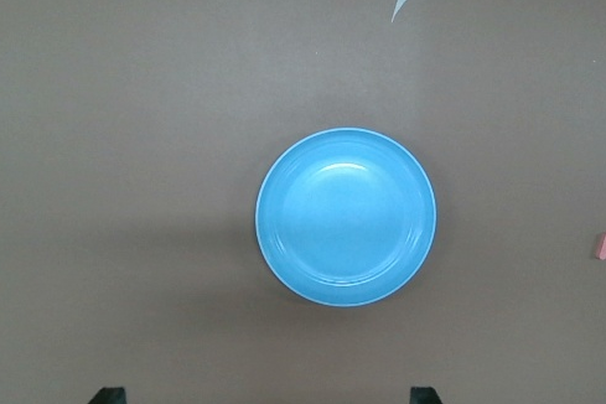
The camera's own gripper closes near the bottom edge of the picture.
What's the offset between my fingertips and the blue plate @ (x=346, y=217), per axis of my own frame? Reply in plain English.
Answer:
Travel 6.1 cm to the right, 2.7 cm up and 38.0 cm forward.
